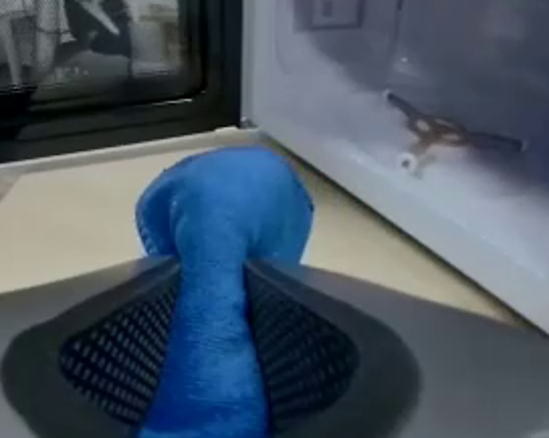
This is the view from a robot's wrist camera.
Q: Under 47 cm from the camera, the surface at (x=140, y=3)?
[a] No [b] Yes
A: b
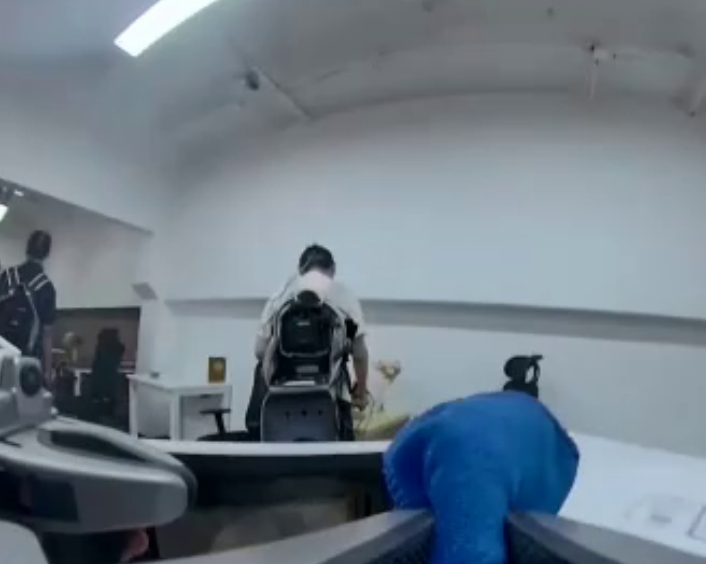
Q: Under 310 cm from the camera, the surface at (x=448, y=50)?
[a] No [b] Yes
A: b
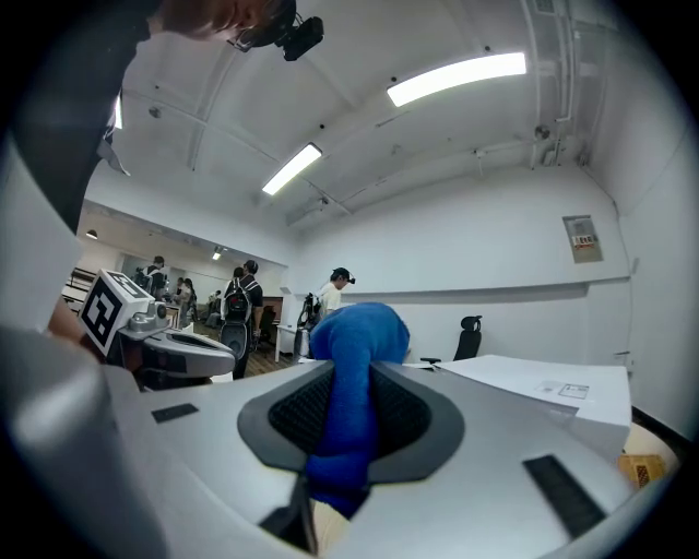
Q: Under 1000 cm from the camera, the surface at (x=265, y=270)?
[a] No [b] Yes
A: b
